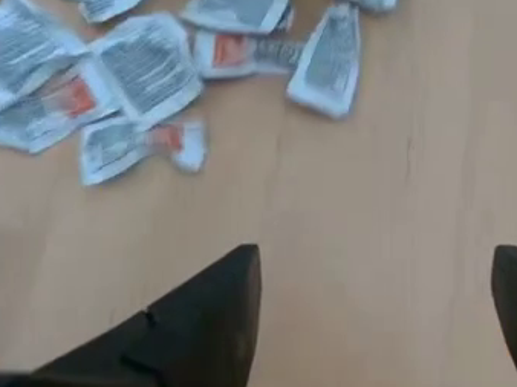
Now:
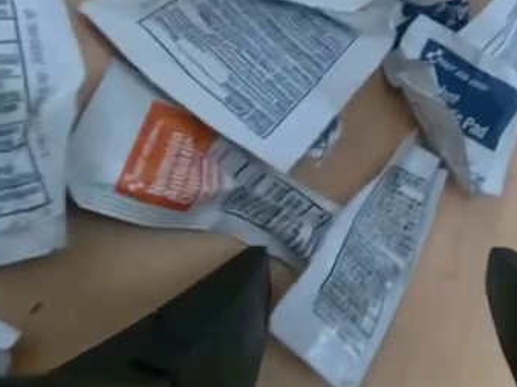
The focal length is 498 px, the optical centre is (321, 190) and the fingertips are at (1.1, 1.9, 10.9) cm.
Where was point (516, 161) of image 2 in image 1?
out of view
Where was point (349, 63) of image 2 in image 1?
out of view
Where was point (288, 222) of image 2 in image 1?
[284, 57]
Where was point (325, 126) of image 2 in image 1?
[282, 12]
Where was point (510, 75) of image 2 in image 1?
out of view
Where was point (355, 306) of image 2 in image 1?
[328, 81]
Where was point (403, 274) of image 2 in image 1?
[352, 60]
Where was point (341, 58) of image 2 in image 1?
out of view
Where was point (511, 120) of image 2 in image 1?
out of view
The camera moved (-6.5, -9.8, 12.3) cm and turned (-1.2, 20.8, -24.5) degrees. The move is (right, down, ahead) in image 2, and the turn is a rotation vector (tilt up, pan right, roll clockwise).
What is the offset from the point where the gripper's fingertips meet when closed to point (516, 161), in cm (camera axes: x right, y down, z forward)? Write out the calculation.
Same point in image 1: out of view, so can't triangulate
Depth by eye ≈ 14.7 cm
Right of the camera = (x - centre x) × depth / focal length = (516 - 321) × 14.7 / 498 = 5.8 cm
Down from the camera = (y - centre y) × depth / focal length = (161 - 190) × 14.7 / 498 = -0.9 cm
From the fingertips = (right, down, depth) - fingertips = (5.8, -0.9, 14.7) - (1.1, 1.9, 10.9) = (4.7, -2.8, 3.8) cm
Between the fingers? no
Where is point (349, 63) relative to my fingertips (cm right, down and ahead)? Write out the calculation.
Same point in image 1: out of view, so can't triangulate
Depth by eye ≈ 10.5 cm
Right of the camera = (x - centre x) × depth / focal length = (349 - 321) × 10.5 / 498 = 0.6 cm
Down from the camera = (y - centre y) × depth / focal length = (63 - 190) × 10.5 / 498 = -2.7 cm
From the fingertips = (right, down, depth) - fingertips = (0.6, -2.7, 10.5) - (1.1, 1.9, 10.9) = (-0.5, -4.6, -0.4) cm
Between the fingers? no
